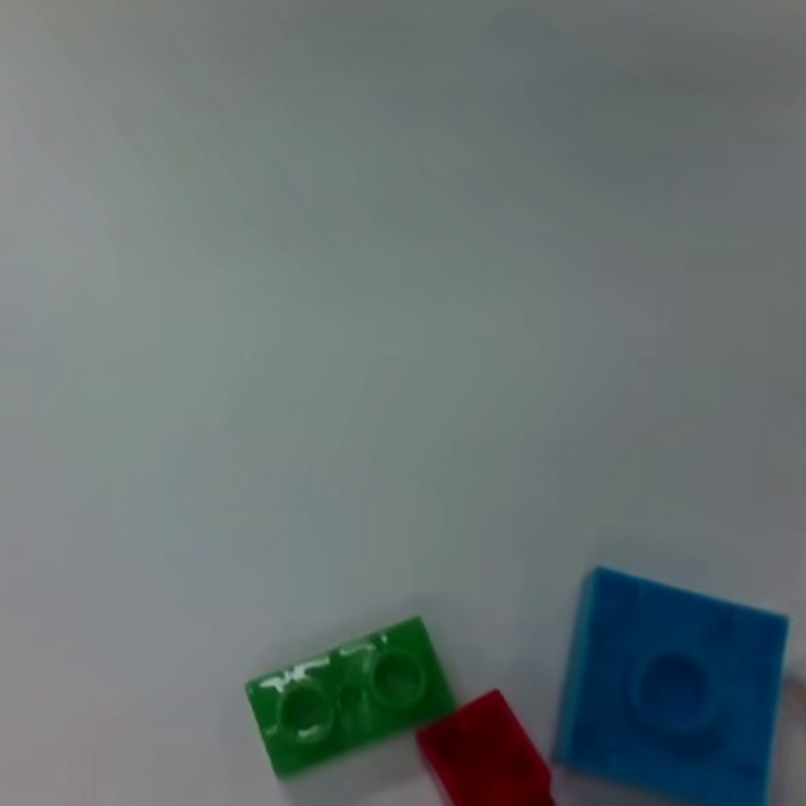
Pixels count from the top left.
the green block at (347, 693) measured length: 0.031 m.
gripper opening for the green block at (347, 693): 0.015 m.
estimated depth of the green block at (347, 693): 0.188 m.
